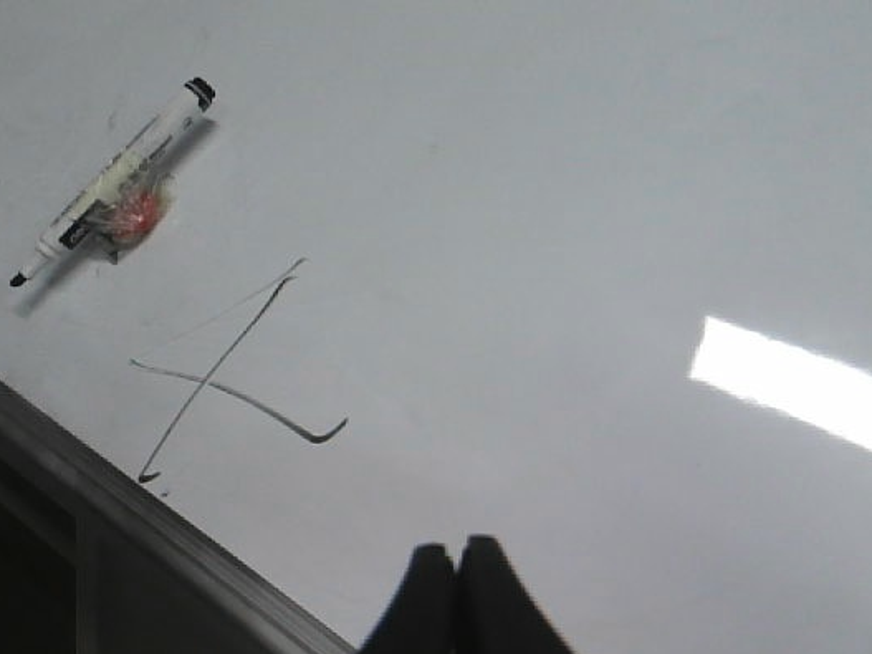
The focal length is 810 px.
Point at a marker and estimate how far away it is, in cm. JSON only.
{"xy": [187, 106], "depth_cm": 42.5}
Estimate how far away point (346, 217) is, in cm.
39.6
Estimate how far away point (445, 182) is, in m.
0.388
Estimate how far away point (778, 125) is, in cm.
35.3
